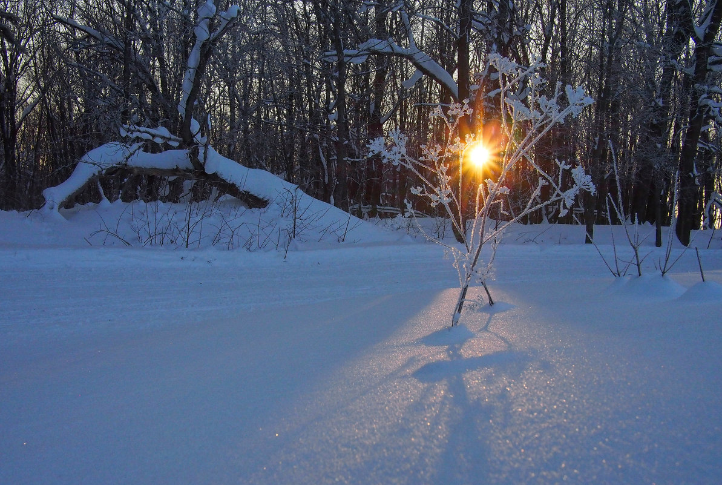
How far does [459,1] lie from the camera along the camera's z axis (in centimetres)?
959

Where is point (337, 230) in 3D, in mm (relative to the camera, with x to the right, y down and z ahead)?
(-418, -203, 8172)

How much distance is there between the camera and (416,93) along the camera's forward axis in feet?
62.4

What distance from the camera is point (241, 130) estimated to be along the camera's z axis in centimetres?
1281

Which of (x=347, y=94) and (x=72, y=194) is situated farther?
(x=347, y=94)

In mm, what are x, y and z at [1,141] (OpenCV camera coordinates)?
(-12236, -3420, 15719)

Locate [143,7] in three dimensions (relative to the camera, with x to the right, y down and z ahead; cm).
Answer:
(-447, -481, 947)

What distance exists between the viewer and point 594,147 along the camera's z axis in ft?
33.8

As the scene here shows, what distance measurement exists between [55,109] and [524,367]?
18317mm

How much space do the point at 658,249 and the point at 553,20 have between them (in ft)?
25.2

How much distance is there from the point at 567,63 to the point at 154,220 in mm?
11020

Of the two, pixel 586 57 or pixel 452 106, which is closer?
pixel 452 106

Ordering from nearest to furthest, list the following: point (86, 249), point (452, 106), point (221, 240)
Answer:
point (452, 106), point (86, 249), point (221, 240)

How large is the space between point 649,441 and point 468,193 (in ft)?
31.7

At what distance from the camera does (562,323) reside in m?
2.58

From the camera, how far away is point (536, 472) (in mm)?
1179

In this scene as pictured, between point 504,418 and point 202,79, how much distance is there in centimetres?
931

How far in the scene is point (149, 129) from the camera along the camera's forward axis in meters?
7.87

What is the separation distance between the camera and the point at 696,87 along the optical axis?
1030 centimetres

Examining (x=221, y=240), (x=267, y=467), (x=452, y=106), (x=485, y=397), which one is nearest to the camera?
(x=267, y=467)

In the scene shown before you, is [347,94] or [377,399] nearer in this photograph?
[377,399]

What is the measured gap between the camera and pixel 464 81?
32.1 ft

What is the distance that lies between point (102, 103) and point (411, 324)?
967 cm
